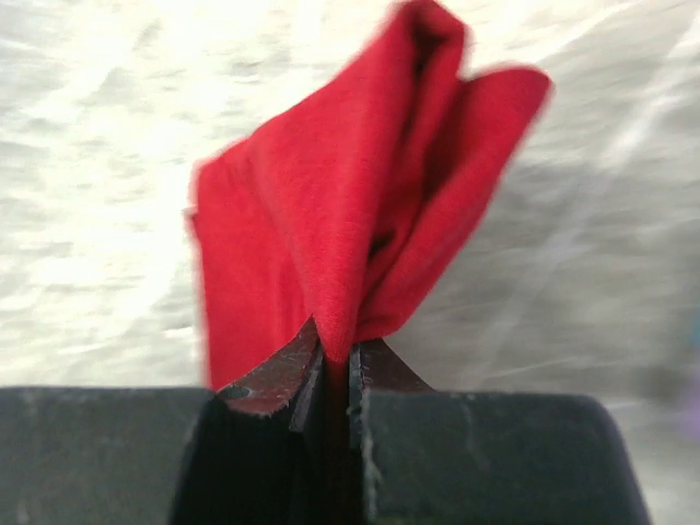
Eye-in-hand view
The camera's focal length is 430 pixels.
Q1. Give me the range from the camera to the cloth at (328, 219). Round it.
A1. Its depth is about 12 cm.

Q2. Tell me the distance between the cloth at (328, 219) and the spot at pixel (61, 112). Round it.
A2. Somewhere around 38 cm.

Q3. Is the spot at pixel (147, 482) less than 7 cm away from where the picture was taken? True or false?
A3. True.

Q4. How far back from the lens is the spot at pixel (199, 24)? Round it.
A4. Somewhere near 33 cm.

